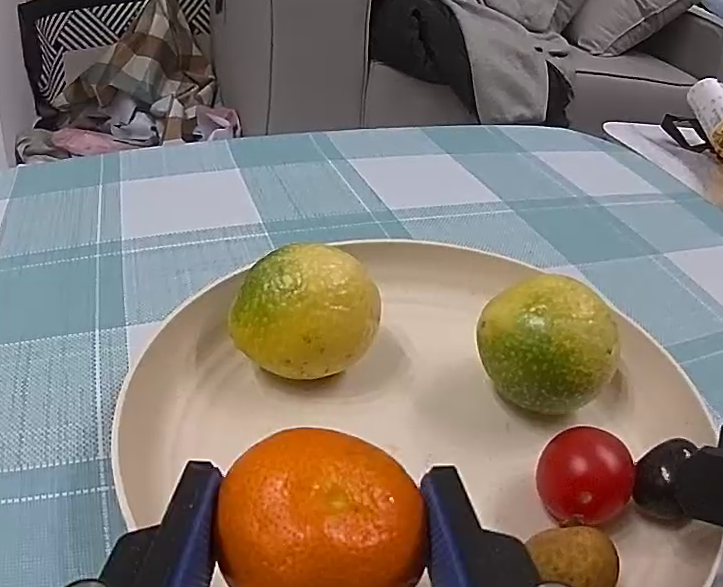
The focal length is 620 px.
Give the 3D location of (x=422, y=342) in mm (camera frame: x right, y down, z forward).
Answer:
(30, 23, 297)

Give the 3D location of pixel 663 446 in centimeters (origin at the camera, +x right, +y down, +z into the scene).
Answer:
(11.5, 5.6, 20.9)

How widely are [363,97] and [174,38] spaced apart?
0.862 m

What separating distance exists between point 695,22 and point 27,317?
209.5cm

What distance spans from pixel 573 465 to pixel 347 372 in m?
0.114

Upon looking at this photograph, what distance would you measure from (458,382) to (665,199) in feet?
1.158

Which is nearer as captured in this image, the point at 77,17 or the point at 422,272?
the point at 422,272

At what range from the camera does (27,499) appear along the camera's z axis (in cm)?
20.6

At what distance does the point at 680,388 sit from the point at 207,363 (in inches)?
8.31

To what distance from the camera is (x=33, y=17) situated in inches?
63.59

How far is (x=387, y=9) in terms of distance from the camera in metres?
1.226

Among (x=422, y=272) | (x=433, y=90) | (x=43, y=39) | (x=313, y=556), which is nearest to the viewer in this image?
(x=313, y=556)

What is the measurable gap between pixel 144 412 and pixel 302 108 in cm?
111.1

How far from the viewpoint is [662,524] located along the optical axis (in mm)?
201

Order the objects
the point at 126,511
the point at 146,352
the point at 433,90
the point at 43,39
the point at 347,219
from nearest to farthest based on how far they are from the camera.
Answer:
the point at 126,511, the point at 146,352, the point at 347,219, the point at 433,90, the point at 43,39

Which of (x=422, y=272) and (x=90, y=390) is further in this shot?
(x=422, y=272)

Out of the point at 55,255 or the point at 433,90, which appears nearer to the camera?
the point at 55,255

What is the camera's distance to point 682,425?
23.5cm

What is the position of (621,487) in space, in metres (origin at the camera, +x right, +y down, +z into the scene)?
(0.094, 0.068, 0.200)

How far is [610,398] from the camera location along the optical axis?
0.268m

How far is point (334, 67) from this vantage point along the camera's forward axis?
4.022ft

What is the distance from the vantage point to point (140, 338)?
29.4cm

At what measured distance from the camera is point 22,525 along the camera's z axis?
19.6 centimetres
